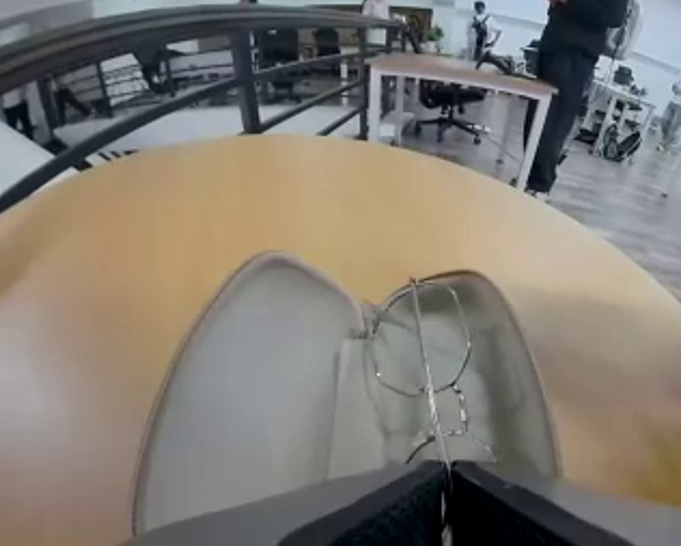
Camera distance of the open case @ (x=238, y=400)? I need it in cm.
13.1 cm
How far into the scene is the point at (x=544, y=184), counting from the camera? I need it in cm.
177.3 cm
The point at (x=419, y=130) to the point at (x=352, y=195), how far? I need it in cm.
313.3 cm
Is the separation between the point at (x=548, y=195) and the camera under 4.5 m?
Yes
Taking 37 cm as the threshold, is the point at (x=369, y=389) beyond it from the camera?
No
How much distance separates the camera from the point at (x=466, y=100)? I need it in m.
2.728 m
